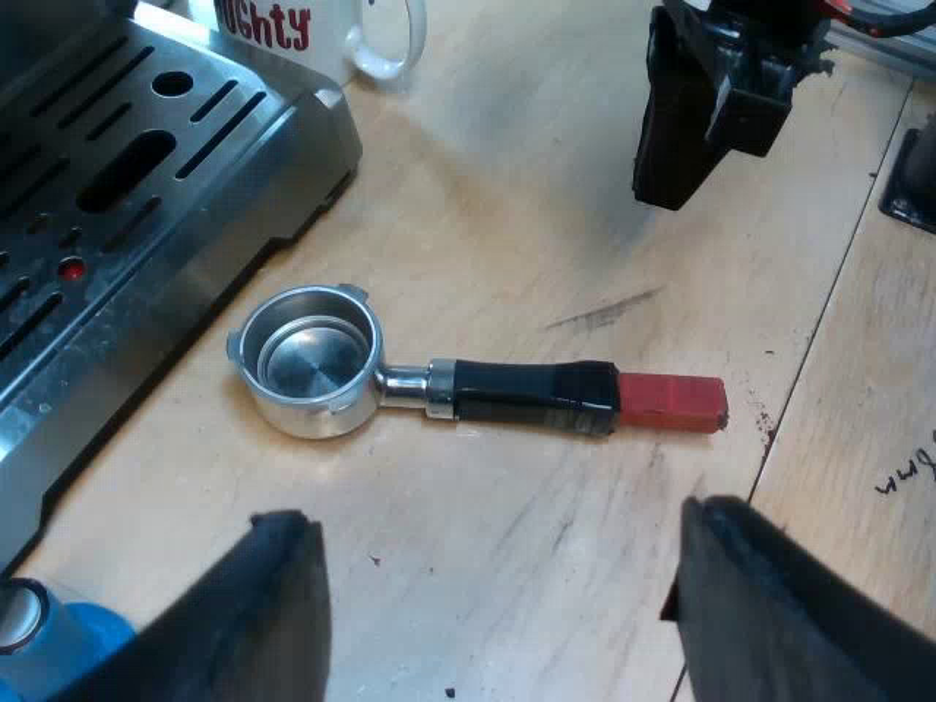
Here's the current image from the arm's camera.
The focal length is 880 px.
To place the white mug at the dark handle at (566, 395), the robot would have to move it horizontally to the right in the image.
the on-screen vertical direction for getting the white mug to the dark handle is down
